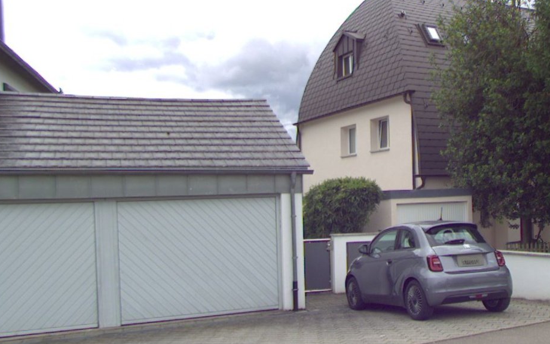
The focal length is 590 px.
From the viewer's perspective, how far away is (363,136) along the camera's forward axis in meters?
22.7

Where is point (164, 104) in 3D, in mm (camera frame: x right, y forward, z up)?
(-2417, 13775, 1423)

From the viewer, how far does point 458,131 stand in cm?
1705

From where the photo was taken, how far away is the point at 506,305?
904cm

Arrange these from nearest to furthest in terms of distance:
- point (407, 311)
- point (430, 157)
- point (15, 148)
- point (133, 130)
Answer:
point (407, 311) < point (15, 148) < point (133, 130) < point (430, 157)

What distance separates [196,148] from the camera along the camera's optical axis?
37.5 ft

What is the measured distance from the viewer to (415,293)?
880cm

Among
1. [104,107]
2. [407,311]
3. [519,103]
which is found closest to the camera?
[407,311]

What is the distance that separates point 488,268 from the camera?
8.60m

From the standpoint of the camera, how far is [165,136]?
12.0 metres

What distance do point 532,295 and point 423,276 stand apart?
3250 millimetres

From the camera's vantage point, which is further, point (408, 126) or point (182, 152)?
point (408, 126)

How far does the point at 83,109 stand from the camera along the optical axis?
12.9 meters

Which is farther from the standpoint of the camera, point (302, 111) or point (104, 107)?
point (302, 111)

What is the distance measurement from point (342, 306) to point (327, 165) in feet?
48.6

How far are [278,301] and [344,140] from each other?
551 inches

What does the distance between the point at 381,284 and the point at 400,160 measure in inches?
358

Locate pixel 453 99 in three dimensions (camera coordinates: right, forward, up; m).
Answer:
(4.91, 15.95, 1.92)

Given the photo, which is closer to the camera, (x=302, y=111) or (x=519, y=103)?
(x=519, y=103)

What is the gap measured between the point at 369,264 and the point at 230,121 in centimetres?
461

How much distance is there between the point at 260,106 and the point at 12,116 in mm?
5122

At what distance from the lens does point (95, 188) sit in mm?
10447

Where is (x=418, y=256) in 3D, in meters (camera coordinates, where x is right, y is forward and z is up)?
(2.23, 8.95, -1.25)
